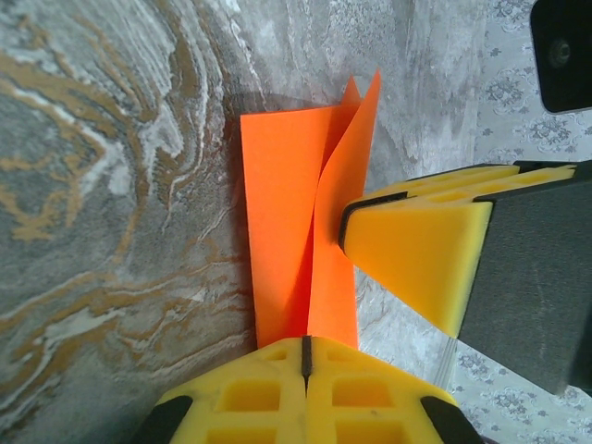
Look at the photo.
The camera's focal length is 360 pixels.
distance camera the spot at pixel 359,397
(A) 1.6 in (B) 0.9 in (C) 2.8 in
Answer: C
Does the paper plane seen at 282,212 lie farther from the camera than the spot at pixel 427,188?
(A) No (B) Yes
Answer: A
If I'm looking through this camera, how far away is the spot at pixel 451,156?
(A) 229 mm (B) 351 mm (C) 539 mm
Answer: B
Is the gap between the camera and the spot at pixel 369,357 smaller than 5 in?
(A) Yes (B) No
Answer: A
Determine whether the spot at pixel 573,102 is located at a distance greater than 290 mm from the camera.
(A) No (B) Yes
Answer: A
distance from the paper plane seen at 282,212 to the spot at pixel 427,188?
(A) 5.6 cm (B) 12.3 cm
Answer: A
